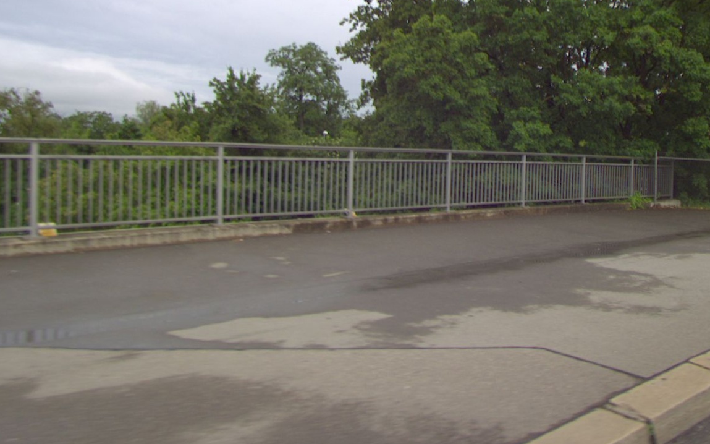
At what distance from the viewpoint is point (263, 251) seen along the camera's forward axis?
802 centimetres

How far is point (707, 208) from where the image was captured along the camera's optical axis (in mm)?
15868

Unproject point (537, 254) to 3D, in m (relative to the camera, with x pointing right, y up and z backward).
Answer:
(2.45, -0.42, -8.11)

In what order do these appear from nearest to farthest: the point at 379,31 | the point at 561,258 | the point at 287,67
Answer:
the point at 561,258 → the point at 379,31 → the point at 287,67

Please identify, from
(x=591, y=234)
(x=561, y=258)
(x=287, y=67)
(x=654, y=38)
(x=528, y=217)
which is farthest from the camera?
(x=287, y=67)

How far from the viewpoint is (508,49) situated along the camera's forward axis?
55.7ft

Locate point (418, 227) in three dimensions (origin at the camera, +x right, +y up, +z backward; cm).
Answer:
(110, -8, -1062)

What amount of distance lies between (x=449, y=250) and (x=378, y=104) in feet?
43.7

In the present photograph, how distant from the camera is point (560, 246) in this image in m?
8.96

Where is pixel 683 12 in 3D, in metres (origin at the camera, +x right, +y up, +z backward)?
(9.63, 5.87, -16.88)

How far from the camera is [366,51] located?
847 inches

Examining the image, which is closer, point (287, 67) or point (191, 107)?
point (191, 107)

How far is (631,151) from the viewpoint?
53.5 ft

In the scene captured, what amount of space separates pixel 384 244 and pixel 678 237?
5.27 meters

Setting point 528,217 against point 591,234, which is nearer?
point 591,234

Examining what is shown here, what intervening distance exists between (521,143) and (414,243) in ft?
24.6

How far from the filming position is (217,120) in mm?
35637

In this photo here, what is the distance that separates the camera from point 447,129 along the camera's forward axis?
1602 centimetres

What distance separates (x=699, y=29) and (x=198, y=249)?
1489 cm

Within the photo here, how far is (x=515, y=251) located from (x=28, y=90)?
5250 cm

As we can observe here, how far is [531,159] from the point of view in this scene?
15960 mm

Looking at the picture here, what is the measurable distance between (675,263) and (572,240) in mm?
2156
